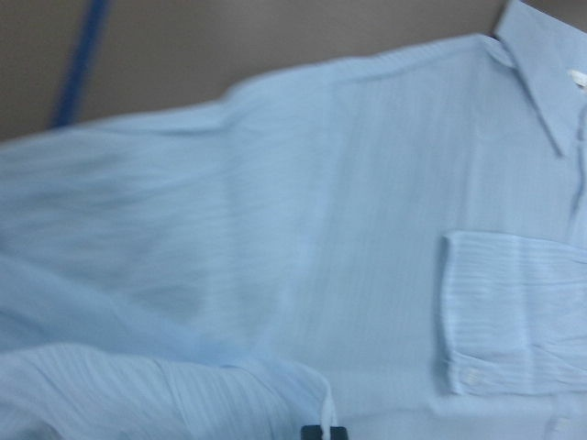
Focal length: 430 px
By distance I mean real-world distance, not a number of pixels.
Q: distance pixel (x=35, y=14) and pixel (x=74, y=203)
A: 10.0 centimetres
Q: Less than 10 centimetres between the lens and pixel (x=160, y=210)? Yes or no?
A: no
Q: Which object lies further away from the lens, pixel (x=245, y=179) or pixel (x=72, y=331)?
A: pixel (x=245, y=179)
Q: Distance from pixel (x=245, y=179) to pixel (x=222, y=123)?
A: 3.5 centimetres
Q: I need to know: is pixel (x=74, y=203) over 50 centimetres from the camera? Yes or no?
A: no
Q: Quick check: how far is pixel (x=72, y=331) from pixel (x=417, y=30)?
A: 29.4 centimetres
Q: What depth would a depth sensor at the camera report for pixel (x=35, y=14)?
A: 21.8 centimetres
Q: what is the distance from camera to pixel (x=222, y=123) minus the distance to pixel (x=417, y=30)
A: -5.8 centimetres
